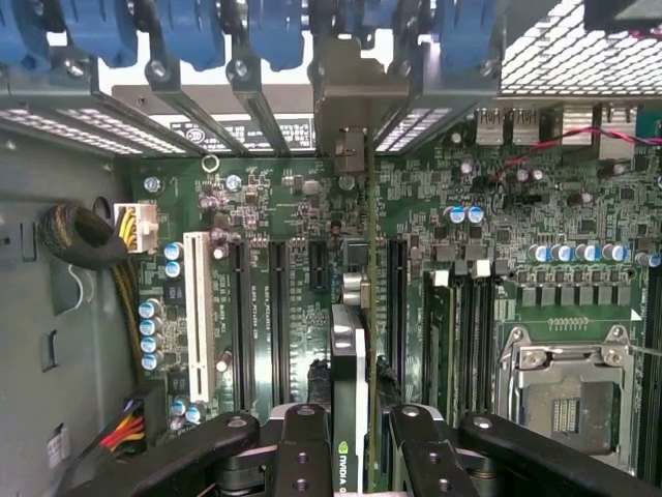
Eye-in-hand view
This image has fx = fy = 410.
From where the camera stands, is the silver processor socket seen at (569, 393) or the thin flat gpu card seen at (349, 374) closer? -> Of the two, the silver processor socket seen at (569, 393) and the thin flat gpu card seen at (349, 374), the one nearest the camera is the thin flat gpu card.
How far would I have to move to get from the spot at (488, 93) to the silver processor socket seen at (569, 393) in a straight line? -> The straight-line distance between the spot at (488, 93) and the silver processor socket seen at (569, 393) is 0.191 meters.
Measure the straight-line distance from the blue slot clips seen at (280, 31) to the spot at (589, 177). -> The estimated distance from the spot at (589, 177) to the blue slot clips seen at (280, 31) is 0.195 meters.
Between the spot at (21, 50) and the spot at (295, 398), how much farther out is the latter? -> The additional distance from the camera to the spot at (295, 398), beyond the spot at (21, 50), is 0.131 meters.
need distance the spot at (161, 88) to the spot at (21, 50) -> Straight-line distance, the spot at (161, 88) to the spot at (21, 50): 0.029 meters.
